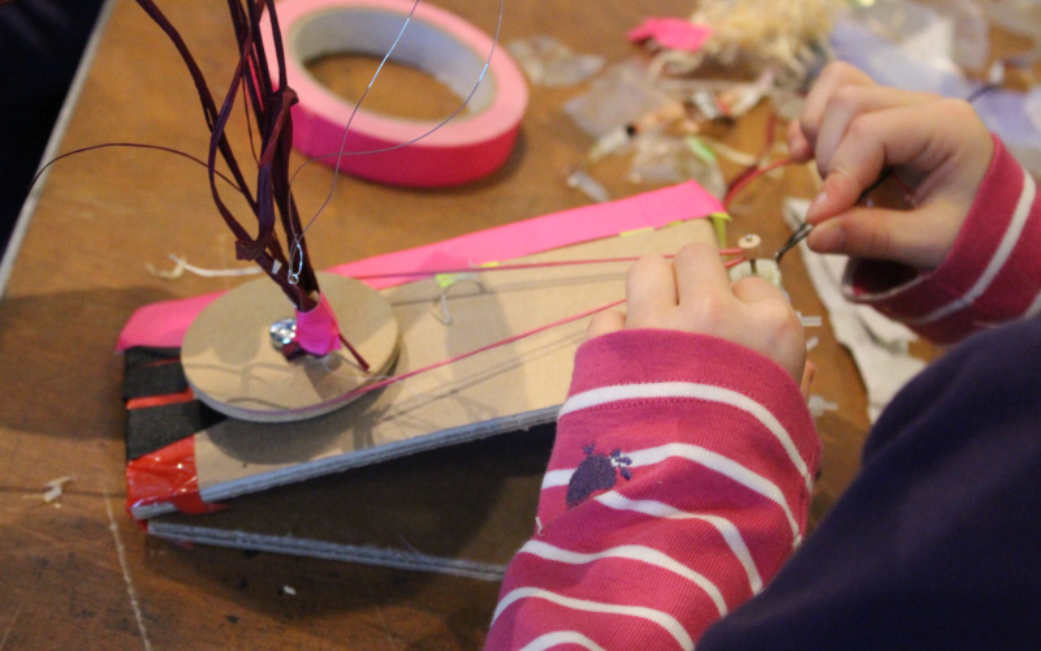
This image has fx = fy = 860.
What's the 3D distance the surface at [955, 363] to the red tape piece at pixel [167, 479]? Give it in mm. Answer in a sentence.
The direct distance between the surface at [955, 363] and the red tape piece at pixel [167, 479] works out to 257 mm.
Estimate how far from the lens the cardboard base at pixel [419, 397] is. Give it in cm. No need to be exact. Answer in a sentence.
The distance between the lens and the cardboard base at pixel [419, 397] is 33 cm.
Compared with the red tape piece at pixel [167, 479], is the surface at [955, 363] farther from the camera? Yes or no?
No.
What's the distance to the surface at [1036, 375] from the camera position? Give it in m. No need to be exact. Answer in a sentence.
The camera is separated from the surface at [1036, 375] by 0.19 m.
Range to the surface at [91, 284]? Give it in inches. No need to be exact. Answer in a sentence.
The estimated depth of the surface at [91, 284] from the camera is 15 in.
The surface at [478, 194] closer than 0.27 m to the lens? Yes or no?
No.
